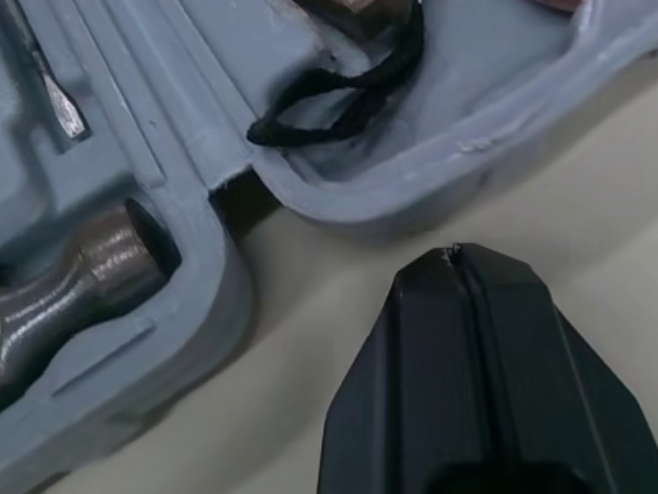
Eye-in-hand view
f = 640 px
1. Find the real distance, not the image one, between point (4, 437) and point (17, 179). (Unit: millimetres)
approx 43 millimetres
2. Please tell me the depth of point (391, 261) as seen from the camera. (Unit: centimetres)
Maybe 10.4 centimetres.
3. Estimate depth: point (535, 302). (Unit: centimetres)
Maybe 7.5 centimetres.
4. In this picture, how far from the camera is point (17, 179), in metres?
Roughly 0.112 metres.
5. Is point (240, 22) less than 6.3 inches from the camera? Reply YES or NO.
YES
